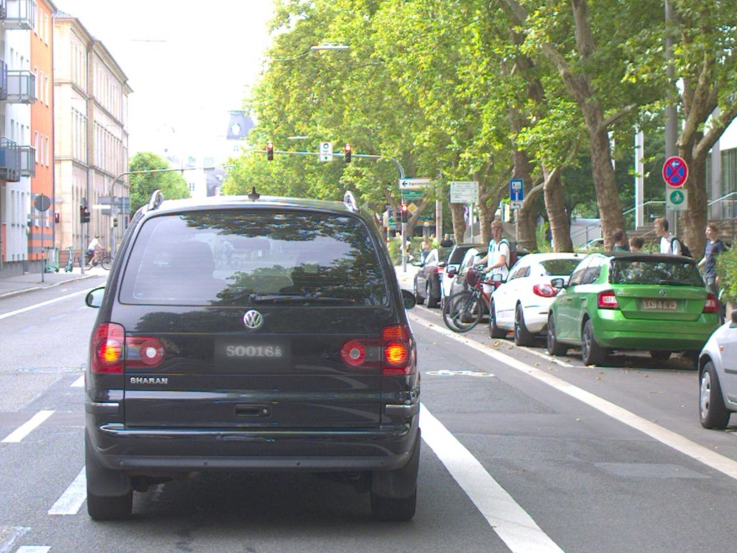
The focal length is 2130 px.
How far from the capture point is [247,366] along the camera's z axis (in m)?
10.2

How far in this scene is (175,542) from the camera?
34.9 ft

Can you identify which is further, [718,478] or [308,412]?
[718,478]

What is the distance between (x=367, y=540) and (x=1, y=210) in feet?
222

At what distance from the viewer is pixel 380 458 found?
1019 centimetres

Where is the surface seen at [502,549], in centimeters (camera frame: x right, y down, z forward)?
(66, 133, 1052)

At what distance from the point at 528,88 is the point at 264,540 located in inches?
2093

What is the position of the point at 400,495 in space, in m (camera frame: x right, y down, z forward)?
(0.16, 1.08, 10.62)

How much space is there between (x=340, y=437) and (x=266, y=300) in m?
0.75

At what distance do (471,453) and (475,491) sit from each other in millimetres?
2172

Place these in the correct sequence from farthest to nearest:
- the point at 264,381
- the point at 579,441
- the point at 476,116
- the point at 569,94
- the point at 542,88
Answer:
the point at 476,116 > the point at 542,88 > the point at 569,94 > the point at 579,441 > the point at 264,381

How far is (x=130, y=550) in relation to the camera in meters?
10.4

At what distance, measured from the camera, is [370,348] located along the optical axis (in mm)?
10263

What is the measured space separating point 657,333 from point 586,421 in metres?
8.33

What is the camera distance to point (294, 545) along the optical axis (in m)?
10.6

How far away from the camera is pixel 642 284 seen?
26.6 meters

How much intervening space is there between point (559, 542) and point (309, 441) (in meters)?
1.50

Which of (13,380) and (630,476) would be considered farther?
(13,380)

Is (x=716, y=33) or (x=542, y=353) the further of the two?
(x=716, y=33)

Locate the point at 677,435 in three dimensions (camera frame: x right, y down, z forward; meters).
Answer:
(2.47, 1.26, 17.10)

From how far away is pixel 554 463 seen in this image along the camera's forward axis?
1478cm

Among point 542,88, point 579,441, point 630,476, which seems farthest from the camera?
point 542,88

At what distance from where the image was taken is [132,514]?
10677 millimetres
